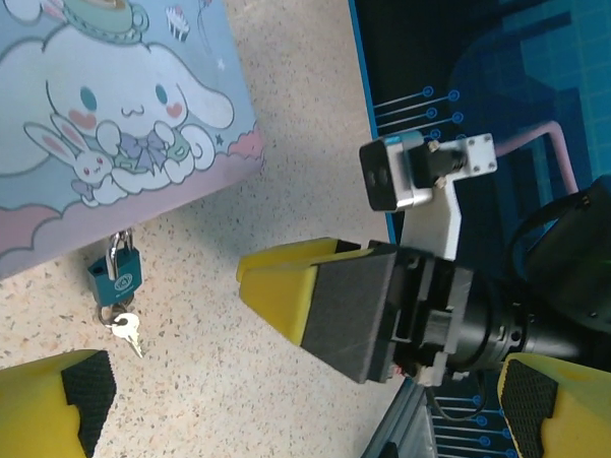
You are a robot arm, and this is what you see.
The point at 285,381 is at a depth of 34.3 centimeters.
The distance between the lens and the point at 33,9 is 12.0 centimeters.
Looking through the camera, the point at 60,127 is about 12.3 centimeters away.
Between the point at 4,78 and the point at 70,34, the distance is 3.0 centimeters.
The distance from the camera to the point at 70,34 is 13.0 centimeters.
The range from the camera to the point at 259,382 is 31.3 centimeters.
